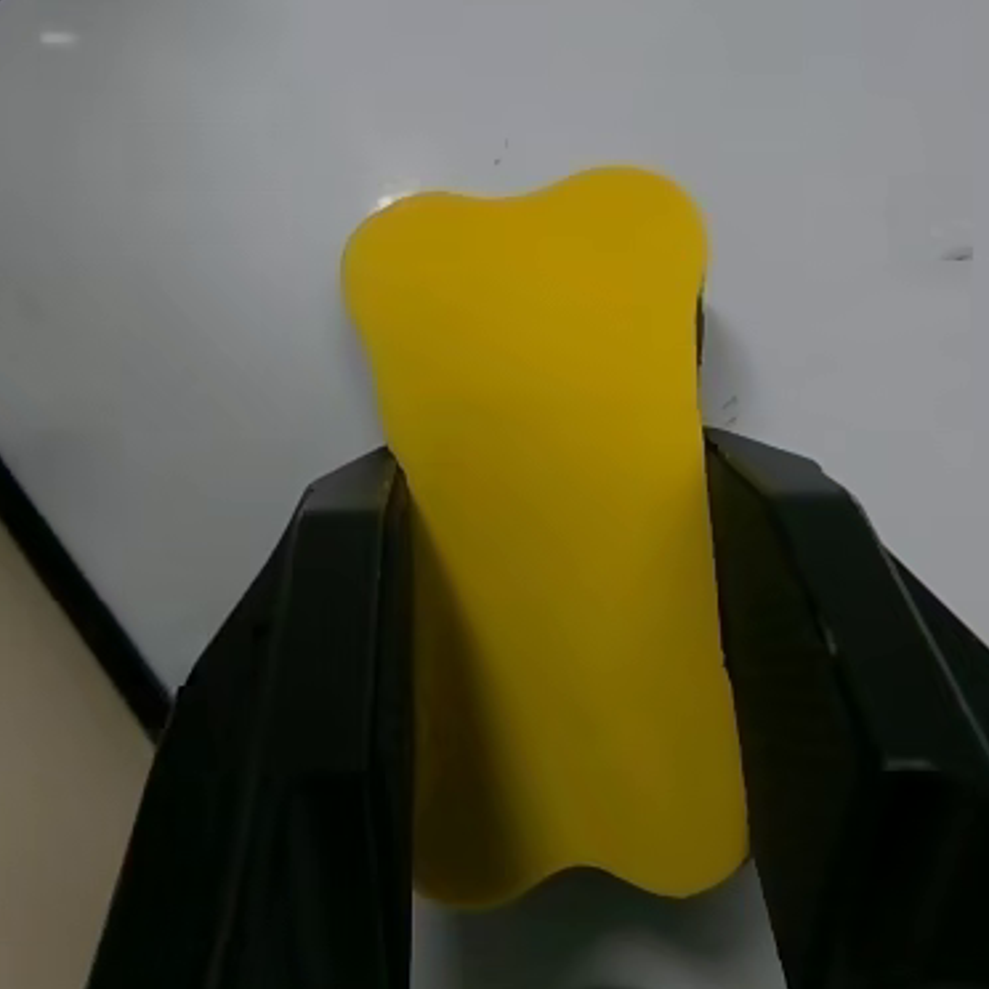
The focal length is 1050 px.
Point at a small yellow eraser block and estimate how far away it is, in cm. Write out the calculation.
Pixel: (525, 323)
Endpoints: (520, 198), (567, 864)
Apparent size = √((567 - 520)² + (864 - 198)²) = 668 px
Physical size ≈ 6.1 cm
Depth = focal length × physical size / apparent size = 1050 × 6.1 / 668 = 9.6 cm
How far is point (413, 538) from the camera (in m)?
0.094
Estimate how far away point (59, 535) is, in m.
0.130
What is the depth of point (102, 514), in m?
0.130
